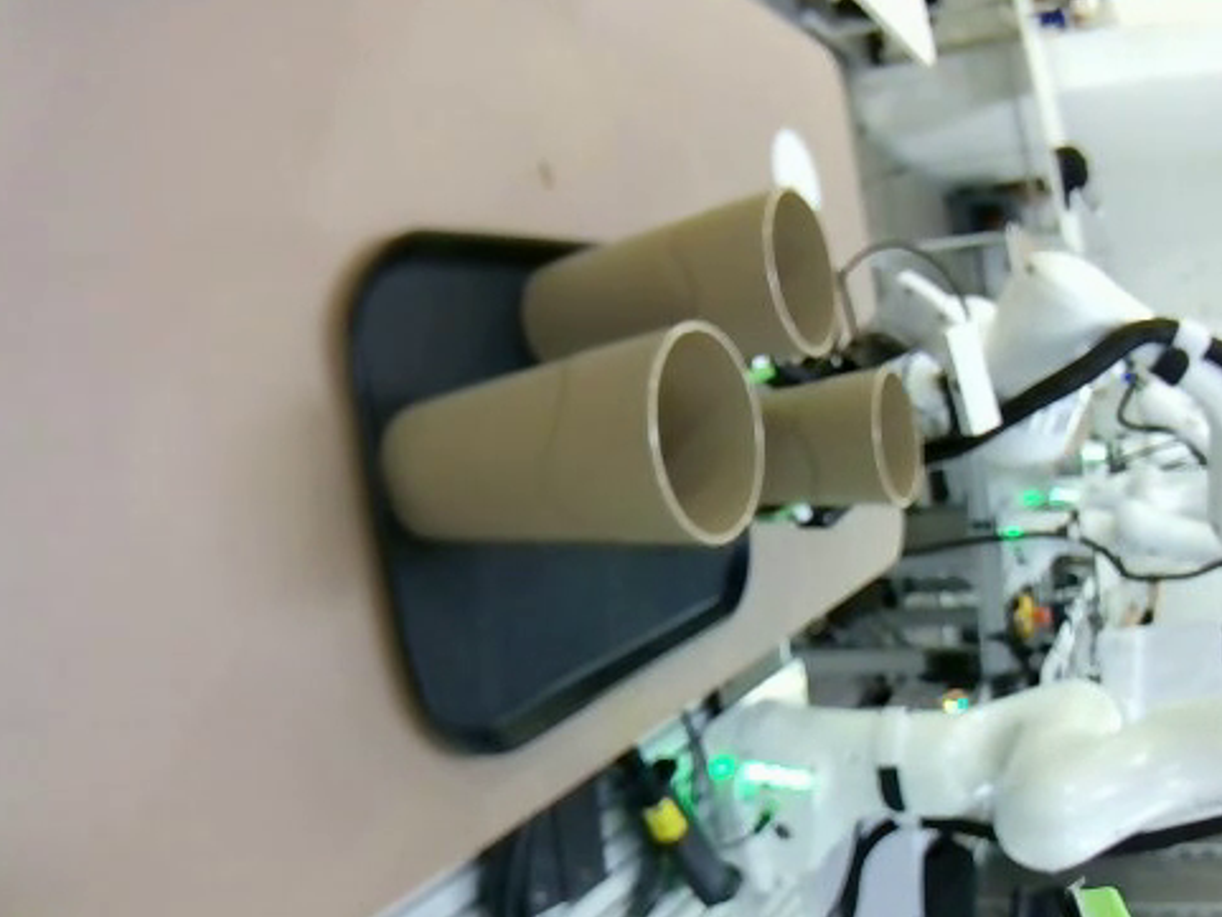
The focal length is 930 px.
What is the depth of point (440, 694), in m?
0.434
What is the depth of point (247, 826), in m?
0.333
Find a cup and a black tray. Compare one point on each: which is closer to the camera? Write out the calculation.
Cup: at (618, 443), depth ≈ 32.3 cm
Black tray: at (517, 633), depth ≈ 48.5 cm
Depths: 32.3 < 48.5
Answer: cup
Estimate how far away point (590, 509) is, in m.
0.346
